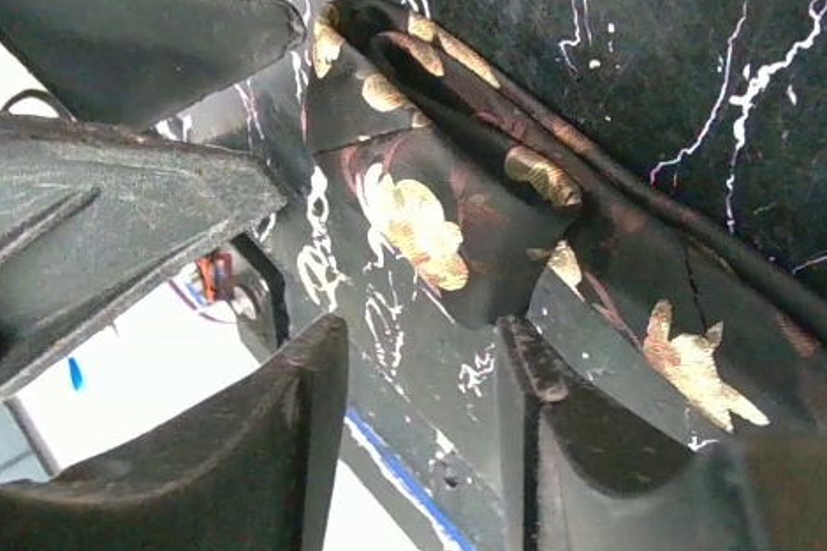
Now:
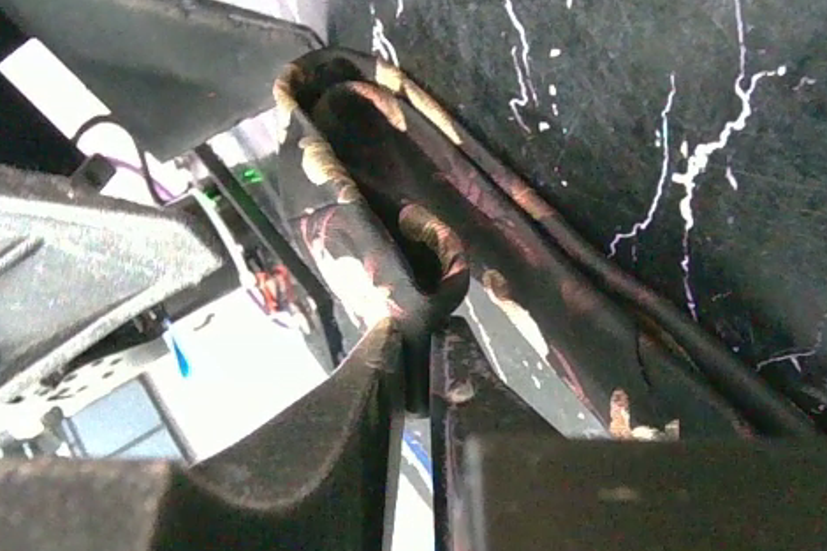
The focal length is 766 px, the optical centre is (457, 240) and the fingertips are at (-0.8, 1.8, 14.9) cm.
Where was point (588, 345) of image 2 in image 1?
[629, 263]
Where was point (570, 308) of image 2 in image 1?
[618, 230]
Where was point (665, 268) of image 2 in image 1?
[707, 189]
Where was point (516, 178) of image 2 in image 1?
[556, 117]
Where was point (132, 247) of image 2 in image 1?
[199, 191]
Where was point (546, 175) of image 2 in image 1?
[588, 112]
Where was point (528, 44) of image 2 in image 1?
out of view
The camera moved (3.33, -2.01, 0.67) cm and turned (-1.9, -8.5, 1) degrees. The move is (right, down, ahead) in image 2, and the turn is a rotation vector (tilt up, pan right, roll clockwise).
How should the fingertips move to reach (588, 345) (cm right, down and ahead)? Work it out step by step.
In image 1: (629, 263)
Lens distortion: small
Without the rotation = (629, 263) rotated by (1.9, 8.5, -1) degrees = (754, 234)
Parallax in x = 754 - 588 = 166 px
Pixels from centre = 754 - 457 = 297 px
Depth = (focal length * move right - pixels from centre * move ahead) / parallax = (766 * 3.33 - 297 * 0.67) / 166 = (2550.78 - 198.99) / 166 = 2351.79 / 166 = 14.2 cm
Right of the camera = (x - centre x) * depth / focal length = (588 - 457) * 14.2 / 766 = 2.4 cm
Down from the camera = (y - centre y) * depth / focal length = (345 - 240) * 14.2 / 766 = 1.9 cm
Offset = (right, down, depth) - fingertips = (2.4, 1.9, 14.2) - (-0.8, 1.8, 14.9) = (3.2, 0.1, -0.7) cm
Between the fingers? maybe
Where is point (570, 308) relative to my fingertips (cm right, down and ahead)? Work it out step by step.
In image 1: (618, 230)
Lens distortion: small
Without the rotation = (618, 230) rotated by (1.9, 8.5, -1) degrees = (741, 200)
Parallax in x = 741 - 570 = 171 px
Pixels from centre = 741 - 457 = 284 px
Depth = (focal length * move right - pixels from centre * move ahead) / parallax = (766 * 3.33 - 284 * 0.67) / 171 = (2550.78 - 190.28) / 171 = 2360.5 / 171 = 13.8 cm
Right of the camera = (x - centre x) * depth / focal length = (570 - 457) * 13.8 / 766 = 2.0 cm
Down from the camera = (y - centre y) * depth / focal length = (308 - 240) * 13.8 / 766 = 1.2 cm
Offset = (right, down, depth) - fingertips = (2.0, 1.2, 13.8) - (-0.8, 1.8, 14.9) = (2.8, -0.6, -1.1) cm
Between the fingers? maybe
